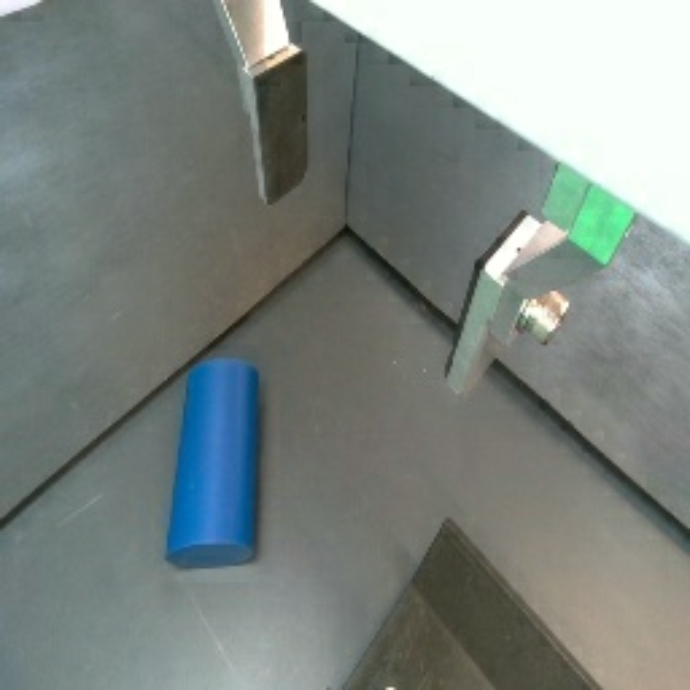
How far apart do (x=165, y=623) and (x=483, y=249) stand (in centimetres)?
30.4

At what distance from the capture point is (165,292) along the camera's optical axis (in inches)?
12.74

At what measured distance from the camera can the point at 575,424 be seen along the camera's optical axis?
1.007ft

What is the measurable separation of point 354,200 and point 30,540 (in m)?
0.32

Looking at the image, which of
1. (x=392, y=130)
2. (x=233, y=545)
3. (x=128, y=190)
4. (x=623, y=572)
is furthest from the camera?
(x=392, y=130)

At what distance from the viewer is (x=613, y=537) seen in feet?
0.92

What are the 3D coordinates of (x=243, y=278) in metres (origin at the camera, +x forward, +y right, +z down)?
(0.356, -0.078, -0.044)

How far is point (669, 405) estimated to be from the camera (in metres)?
0.28

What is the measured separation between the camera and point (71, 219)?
289mm

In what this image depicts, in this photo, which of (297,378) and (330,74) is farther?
(330,74)

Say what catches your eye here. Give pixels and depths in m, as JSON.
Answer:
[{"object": "tabletop", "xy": [456, 459], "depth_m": 0.306}]

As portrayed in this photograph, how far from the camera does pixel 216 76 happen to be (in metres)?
0.34

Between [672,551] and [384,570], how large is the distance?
192 millimetres

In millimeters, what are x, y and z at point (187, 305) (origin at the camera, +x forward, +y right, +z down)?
(333, -118, -25)

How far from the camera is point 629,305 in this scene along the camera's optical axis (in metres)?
0.29

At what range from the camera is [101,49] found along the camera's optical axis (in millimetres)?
295

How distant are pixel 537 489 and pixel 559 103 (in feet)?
0.90

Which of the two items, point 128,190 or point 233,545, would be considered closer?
point 233,545
